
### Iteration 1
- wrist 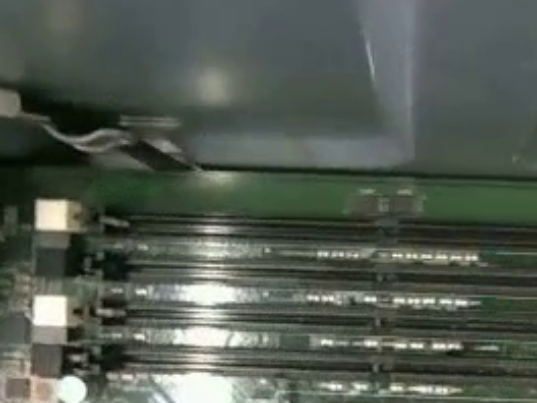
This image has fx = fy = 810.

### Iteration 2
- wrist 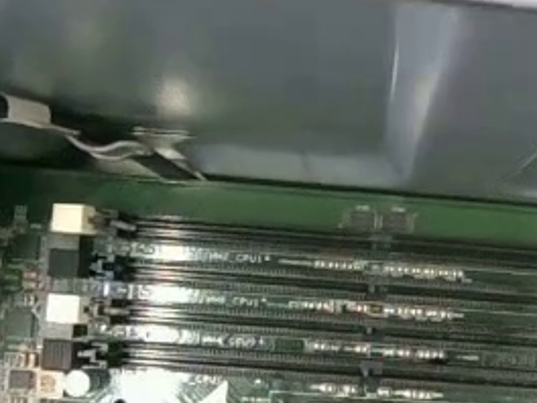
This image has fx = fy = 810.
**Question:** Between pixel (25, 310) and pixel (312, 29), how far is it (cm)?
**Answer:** 12.6

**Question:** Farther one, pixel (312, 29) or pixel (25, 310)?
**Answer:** pixel (25, 310)

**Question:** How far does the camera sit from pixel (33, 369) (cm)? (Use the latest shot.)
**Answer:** 20.5

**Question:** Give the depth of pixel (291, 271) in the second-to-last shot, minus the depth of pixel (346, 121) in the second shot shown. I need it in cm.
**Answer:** 3.3

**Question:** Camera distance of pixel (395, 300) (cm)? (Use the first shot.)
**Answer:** 18.1

